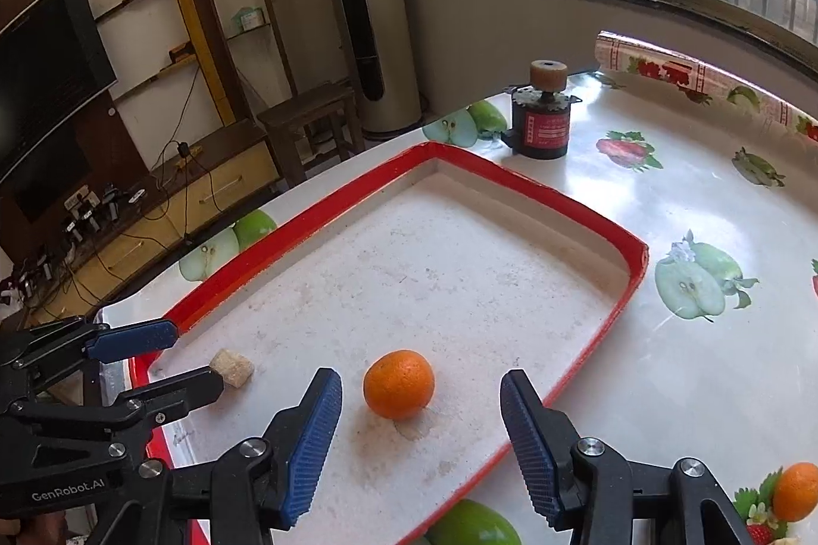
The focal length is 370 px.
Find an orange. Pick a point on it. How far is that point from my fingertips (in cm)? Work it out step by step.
Where the fingertips would meet: pixel (421, 383), depth ≈ 12.9 cm
Orange: pixel (400, 381), depth ≈ 16.3 cm
Forward = object depth - fingertip depth = 16.3 - 12.9 = 3.4 cm
Right of the fingertips ≈ -0.9 cm
Down from the fingertips ≈ 0.9 cm
Total distance = sqrt(forward^2 + right^2 + down^2) = sqrt(3.4^2 + (-0.9)^2 + 0.9^2) = 3.6 cm
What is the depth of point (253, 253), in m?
0.242
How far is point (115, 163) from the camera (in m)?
1.361
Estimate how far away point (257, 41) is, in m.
1.434
